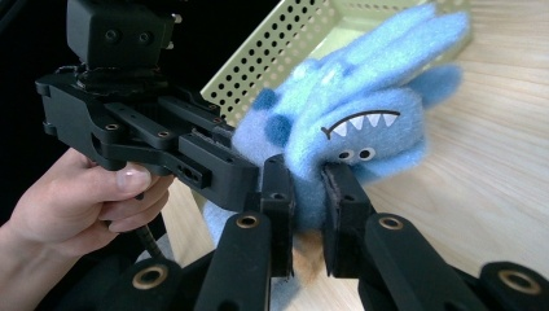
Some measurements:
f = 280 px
**Question:** Along the viewing direction, how far away is pixel column 461, row 148?
**Answer:** 0.216 metres

**Question:** What's the spatial distance between pixel column 176, row 250 and pixel column 127, row 217?
**Answer:** 0.198 metres

**Question:** farther from camera: pixel column 93, row 82 than pixel column 447, row 166? Reply YES or NO.
**Answer:** NO

**Question:** Where along the depth axis is pixel column 127, row 217, counting from the camera?
**Answer:** 0.200 metres

**Question:** Measured from the camera, is pixel column 49, row 112 farther than pixel column 361, row 58? Reply YES or NO.
**Answer:** YES

**Question:** Quick check: how far is pixel column 447, row 166 from pixel column 461, row 148?
**Answer:** 0.018 metres

**Question:** I want to know how far pixel column 93, row 82 is from pixel column 49, row 112.
**Answer:** 0.027 metres

**Question:** Tell me if pixel column 176, row 250 is nearer to the camera than 0.7 metres. Reply YES or NO.
**Answer:** YES

